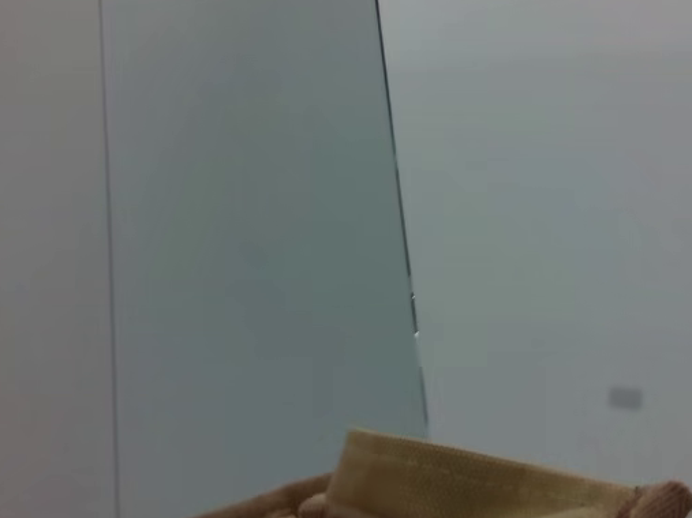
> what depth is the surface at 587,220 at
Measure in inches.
The surface at 587,220 lies at roughly 32.5 in from the camera.
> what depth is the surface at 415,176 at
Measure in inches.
The surface at 415,176 lies at roughly 34.8 in from the camera.
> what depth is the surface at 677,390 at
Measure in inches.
The surface at 677,390 lies at roughly 30.9 in from the camera.
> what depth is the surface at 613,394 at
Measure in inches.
The surface at 613,394 lies at roughly 31.6 in from the camera.
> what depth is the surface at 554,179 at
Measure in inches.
The surface at 554,179 lies at roughly 33.1 in from the camera.
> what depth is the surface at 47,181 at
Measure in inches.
The surface at 47,181 lies at roughly 21.3 in from the camera.
